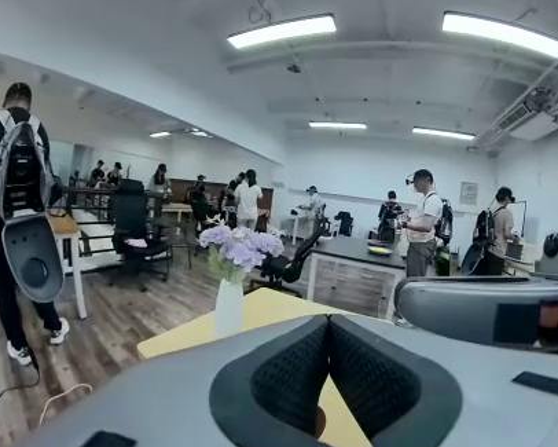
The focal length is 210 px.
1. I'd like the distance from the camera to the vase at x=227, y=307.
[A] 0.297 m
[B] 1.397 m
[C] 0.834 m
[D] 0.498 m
D
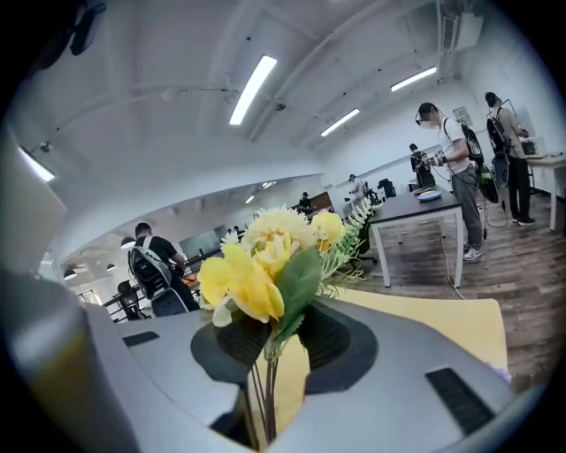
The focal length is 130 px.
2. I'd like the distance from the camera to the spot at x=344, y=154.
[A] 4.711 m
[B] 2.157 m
A
